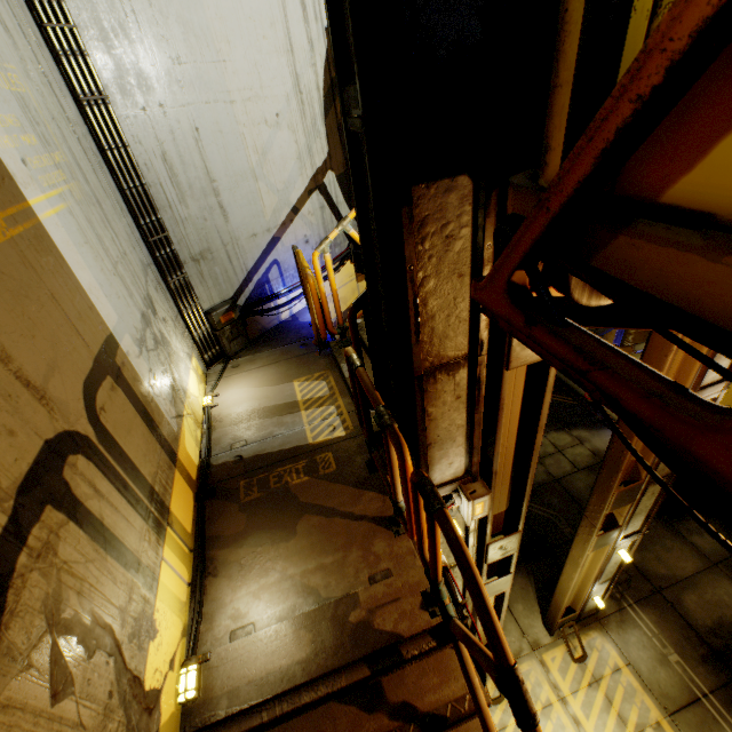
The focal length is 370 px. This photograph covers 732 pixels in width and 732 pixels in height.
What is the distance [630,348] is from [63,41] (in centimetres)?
1352

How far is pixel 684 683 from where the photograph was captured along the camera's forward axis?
649 cm

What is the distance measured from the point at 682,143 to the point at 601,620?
9.48m

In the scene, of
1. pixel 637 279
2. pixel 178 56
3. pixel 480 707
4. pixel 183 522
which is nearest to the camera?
pixel 637 279

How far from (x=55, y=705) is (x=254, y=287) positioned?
209 inches

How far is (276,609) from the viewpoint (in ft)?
9.31

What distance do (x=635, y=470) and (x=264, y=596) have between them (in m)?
4.53

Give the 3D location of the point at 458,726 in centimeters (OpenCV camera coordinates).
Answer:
(63, 249, 252)

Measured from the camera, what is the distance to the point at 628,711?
20.7ft

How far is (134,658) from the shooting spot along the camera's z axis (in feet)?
7.09

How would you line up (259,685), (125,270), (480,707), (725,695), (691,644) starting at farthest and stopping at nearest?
(691,644) → (725,695) → (125,270) → (259,685) → (480,707)

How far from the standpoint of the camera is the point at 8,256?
212 cm

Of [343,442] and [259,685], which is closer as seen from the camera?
[259,685]

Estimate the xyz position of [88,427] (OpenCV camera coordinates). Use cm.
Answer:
(-181, 40, 239)

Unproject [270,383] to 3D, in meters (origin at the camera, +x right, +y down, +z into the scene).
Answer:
(-1.36, 0.25, 5.21)

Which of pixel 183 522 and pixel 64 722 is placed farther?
pixel 183 522

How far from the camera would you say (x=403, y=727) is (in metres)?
2.38

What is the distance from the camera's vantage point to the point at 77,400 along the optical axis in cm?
235

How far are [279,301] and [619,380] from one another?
6.09 m

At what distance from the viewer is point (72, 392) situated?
91.7 inches

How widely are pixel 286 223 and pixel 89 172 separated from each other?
302 cm

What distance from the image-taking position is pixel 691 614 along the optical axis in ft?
23.8
